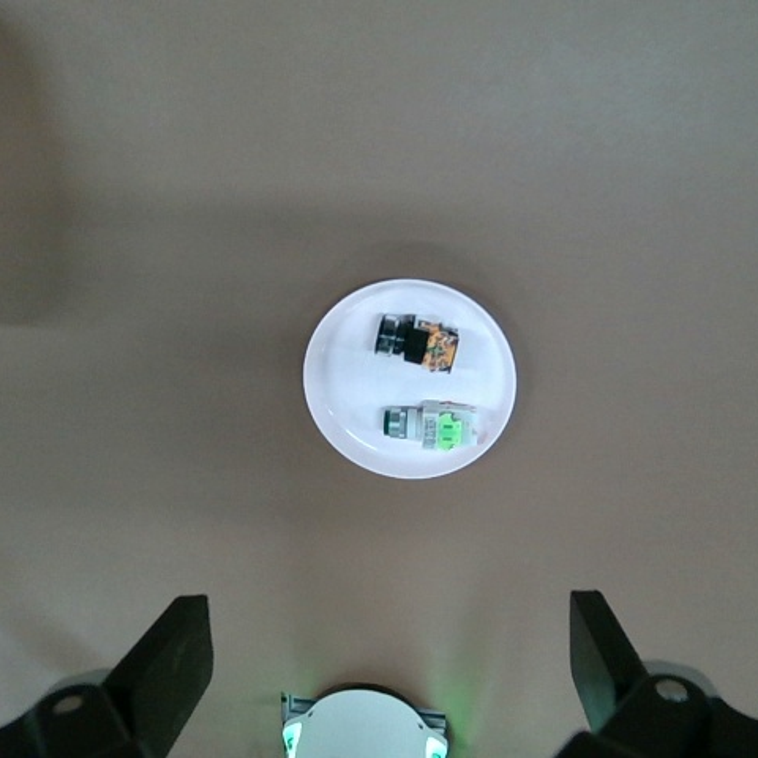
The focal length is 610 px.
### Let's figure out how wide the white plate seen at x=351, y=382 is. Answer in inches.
~7.3 in

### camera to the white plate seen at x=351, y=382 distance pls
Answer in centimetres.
~54.6 cm

